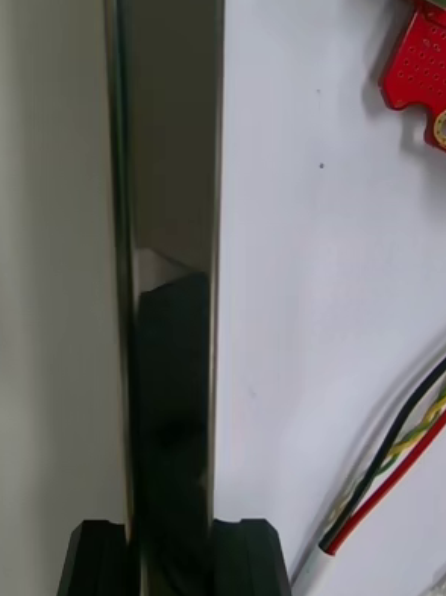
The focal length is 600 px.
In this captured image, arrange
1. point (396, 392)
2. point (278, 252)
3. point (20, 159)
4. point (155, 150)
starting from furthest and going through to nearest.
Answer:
point (396, 392), point (278, 252), point (20, 159), point (155, 150)

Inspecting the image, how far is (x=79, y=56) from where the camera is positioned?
92 mm

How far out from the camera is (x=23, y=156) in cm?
9.6

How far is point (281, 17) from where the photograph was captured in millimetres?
100

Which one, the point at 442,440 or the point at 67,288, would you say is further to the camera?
the point at 442,440

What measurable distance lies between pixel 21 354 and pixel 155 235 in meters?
0.052

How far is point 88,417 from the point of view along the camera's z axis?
0.402ft

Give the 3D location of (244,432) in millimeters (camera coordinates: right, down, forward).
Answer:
(5, 30, 138)

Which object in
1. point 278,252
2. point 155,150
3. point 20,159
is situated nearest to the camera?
point 155,150

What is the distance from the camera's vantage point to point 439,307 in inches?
5.55

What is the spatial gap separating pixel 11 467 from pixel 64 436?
0.013 m

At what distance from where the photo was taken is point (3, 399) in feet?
0.376

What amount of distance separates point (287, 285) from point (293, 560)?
0.081m

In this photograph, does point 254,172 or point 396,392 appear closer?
point 254,172

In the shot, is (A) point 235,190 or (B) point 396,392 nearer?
(A) point 235,190

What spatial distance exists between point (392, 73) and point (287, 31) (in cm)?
2.2

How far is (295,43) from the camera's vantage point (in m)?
0.102

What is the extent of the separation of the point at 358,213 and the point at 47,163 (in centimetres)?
6.2

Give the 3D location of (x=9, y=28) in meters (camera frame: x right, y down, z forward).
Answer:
(-0.033, -0.042, 0.087)

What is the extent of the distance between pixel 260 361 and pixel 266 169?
42 millimetres

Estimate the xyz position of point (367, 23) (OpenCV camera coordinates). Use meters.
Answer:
(0.026, -0.049, 0.105)

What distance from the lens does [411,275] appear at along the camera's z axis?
13.3 centimetres

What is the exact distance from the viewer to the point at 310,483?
0.499 feet
